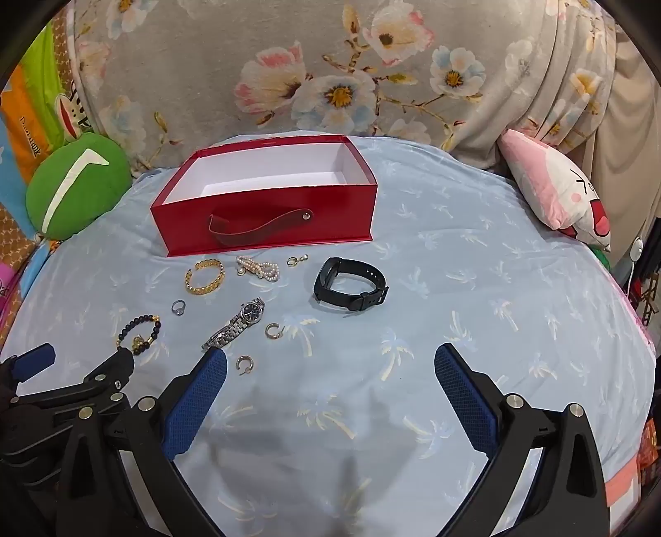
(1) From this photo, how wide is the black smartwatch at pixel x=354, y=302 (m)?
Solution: In reality, the black smartwatch at pixel x=354, y=302 is 0.081m wide.
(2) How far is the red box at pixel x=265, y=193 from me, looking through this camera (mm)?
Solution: From where the picture was taken, the red box at pixel x=265, y=193 is about 306mm away.
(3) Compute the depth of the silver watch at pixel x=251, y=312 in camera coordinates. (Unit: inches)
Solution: The silver watch at pixel x=251, y=312 has a depth from the camera of 10.8in.
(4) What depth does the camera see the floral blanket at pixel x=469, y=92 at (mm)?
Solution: The floral blanket at pixel x=469, y=92 lies at roughly 483mm from the camera.
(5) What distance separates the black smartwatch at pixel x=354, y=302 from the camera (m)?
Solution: The black smartwatch at pixel x=354, y=302 has a depth from the camera of 0.274m.
